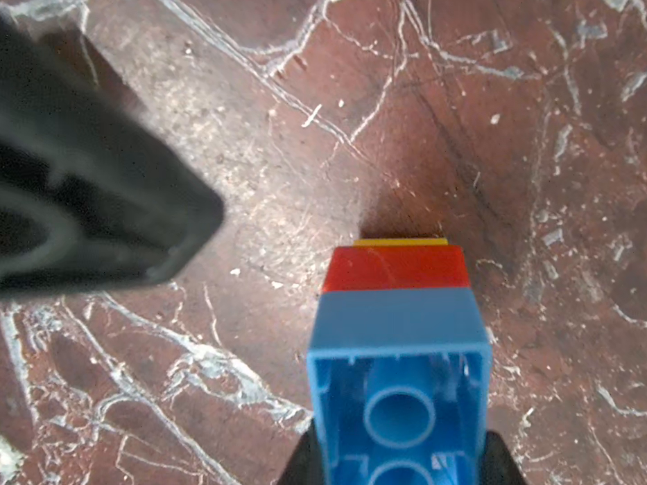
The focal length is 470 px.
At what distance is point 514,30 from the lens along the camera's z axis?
0.13 metres

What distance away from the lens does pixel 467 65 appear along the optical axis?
135 millimetres

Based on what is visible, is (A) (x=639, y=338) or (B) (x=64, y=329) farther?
(B) (x=64, y=329)

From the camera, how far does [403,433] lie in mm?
88

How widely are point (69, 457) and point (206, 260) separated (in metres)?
0.11

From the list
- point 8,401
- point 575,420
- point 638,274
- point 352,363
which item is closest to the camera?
point 352,363

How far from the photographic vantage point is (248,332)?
187mm

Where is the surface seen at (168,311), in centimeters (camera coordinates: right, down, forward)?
(-5.5, 2.2, 18.9)

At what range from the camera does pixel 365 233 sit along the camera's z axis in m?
0.16

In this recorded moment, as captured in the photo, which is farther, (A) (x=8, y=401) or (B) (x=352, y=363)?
(A) (x=8, y=401)

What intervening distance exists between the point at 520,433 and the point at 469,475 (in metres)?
0.11

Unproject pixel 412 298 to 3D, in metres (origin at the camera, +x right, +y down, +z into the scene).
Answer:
(0.018, 0.010, 0.094)

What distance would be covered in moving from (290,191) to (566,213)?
9.4cm

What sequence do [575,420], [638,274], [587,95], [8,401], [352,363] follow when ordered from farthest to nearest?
[8,401], [575,420], [638,274], [587,95], [352,363]

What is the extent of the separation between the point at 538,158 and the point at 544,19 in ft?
0.13

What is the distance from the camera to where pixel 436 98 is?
0.14 metres

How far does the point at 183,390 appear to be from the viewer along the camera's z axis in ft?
0.67

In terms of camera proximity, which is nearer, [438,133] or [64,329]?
[438,133]

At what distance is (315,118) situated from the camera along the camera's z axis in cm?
15.0

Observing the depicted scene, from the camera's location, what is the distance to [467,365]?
0.274ft

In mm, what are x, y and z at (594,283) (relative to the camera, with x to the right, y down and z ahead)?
(97, 14, 155)

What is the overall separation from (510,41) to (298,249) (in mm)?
95

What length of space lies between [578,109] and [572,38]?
2.1 centimetres
